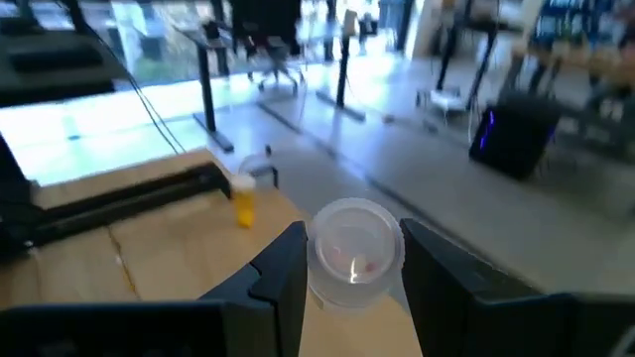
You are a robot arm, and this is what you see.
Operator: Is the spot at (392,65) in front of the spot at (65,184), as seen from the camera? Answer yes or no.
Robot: no
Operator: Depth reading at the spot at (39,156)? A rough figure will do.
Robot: 7 feet
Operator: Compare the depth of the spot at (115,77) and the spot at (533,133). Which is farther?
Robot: the spot at (533,133)
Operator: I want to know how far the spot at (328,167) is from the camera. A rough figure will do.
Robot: 8 feet
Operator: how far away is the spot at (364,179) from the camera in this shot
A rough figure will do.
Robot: 7 feet
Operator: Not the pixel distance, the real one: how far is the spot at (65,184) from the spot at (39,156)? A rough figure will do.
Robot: 7 feet
